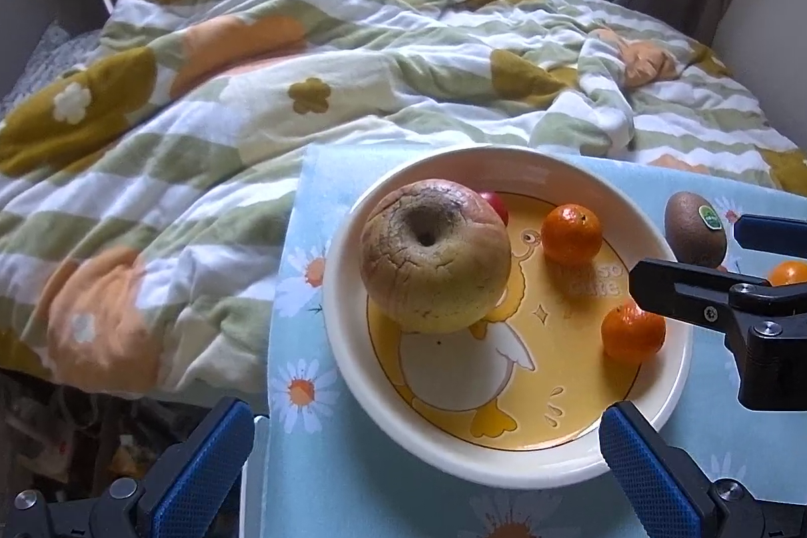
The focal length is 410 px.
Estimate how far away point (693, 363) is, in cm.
22.1
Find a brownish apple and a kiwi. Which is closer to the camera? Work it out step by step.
Brownish apple: at (433, 241), depth ≈ 17.9 cm
Kiwi: at (696, 235), depth ≈ 23.6 cm
Comparison: 17.9 < 23.6
Closer: brownish apple
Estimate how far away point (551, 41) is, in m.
0.75
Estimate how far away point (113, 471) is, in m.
0.53
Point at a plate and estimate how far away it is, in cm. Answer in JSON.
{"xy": [504, 401], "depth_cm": 20.0}
